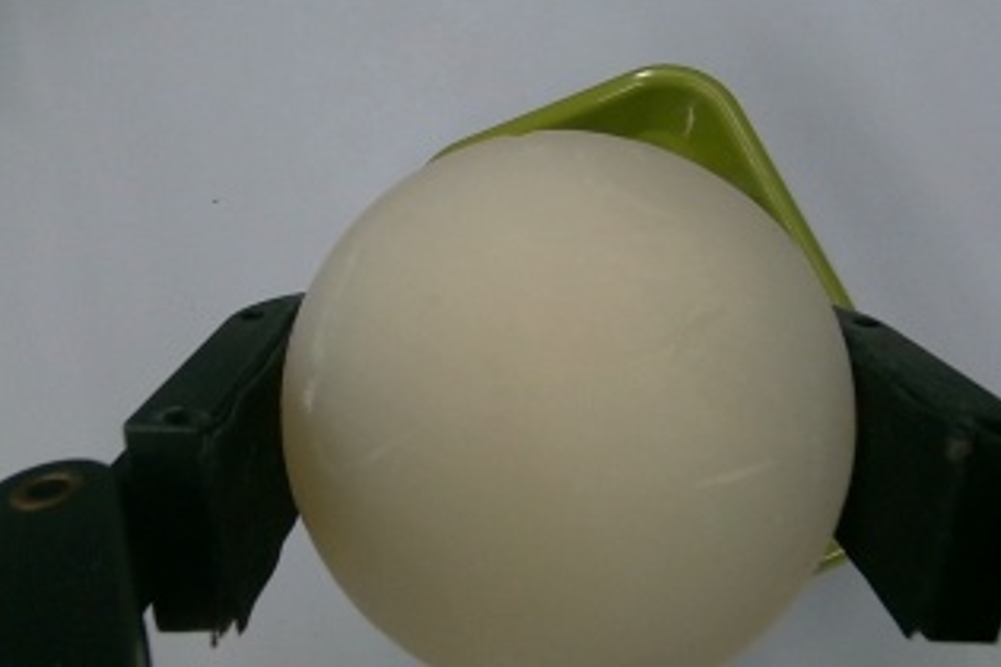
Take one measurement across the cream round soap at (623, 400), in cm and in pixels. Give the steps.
Physical size ≈ 6.3 cm
Edges: (284, 400), (850, 400)
Size in the image = 850 - 284 = 566 px
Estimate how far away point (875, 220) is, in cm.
20.3
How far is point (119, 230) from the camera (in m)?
0.235
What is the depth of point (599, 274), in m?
0.071
